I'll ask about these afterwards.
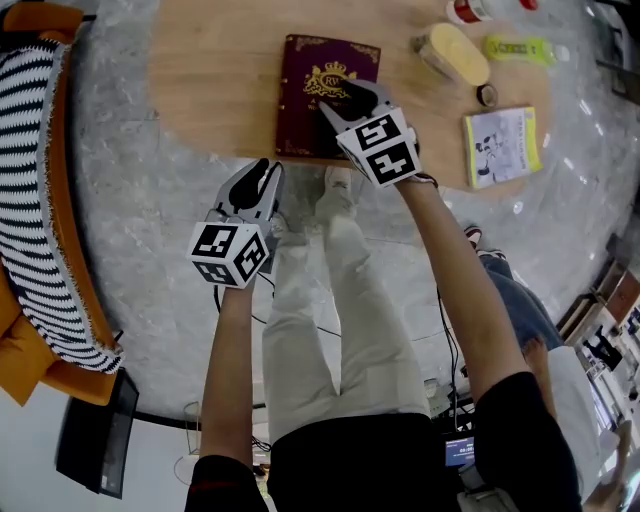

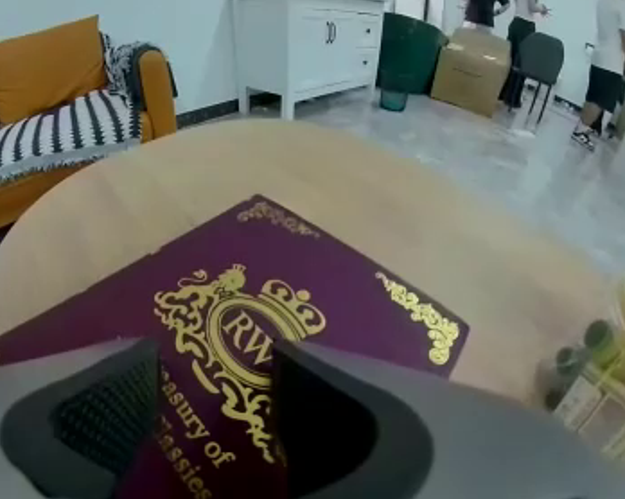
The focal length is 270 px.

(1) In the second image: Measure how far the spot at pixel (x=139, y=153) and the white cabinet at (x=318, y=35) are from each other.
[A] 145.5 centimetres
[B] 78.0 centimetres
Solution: A
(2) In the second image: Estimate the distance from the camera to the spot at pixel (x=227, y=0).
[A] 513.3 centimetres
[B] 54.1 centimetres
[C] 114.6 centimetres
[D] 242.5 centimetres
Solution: C
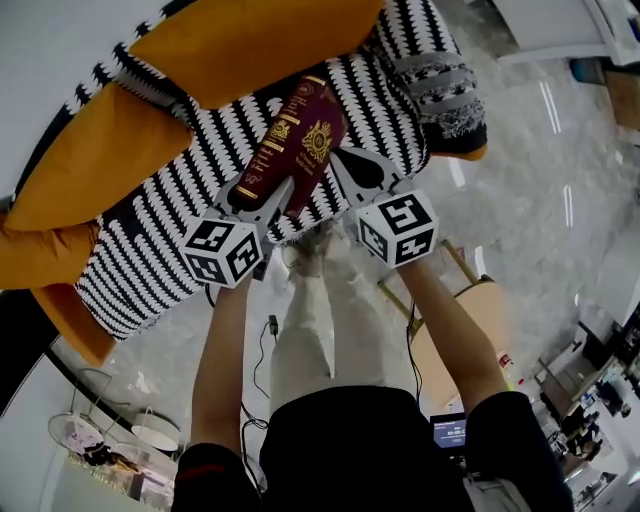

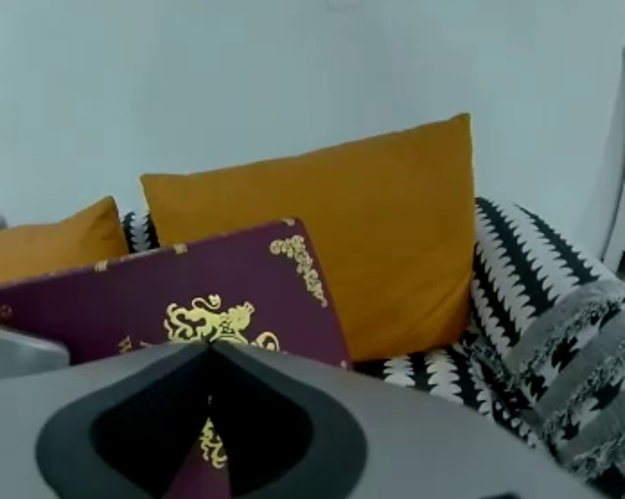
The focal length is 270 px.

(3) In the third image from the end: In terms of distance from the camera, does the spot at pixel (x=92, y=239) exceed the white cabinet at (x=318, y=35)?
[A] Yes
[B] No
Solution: B
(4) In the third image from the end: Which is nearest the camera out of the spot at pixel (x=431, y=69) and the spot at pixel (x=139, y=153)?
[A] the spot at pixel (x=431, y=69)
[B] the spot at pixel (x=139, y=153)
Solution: B
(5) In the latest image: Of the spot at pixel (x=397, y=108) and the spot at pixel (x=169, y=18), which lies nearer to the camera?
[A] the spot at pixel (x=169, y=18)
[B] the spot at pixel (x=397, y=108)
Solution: A
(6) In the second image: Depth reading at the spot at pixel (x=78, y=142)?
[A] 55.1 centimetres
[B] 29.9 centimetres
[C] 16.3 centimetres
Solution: A
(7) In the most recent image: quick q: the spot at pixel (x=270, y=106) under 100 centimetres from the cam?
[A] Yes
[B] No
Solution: A
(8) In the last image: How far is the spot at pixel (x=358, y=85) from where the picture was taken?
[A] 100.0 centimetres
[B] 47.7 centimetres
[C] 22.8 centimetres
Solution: B
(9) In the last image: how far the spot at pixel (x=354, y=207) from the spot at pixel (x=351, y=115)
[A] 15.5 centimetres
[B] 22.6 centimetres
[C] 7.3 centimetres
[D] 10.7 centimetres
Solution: B
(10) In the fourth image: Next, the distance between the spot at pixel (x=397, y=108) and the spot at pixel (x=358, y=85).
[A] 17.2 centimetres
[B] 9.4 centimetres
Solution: B
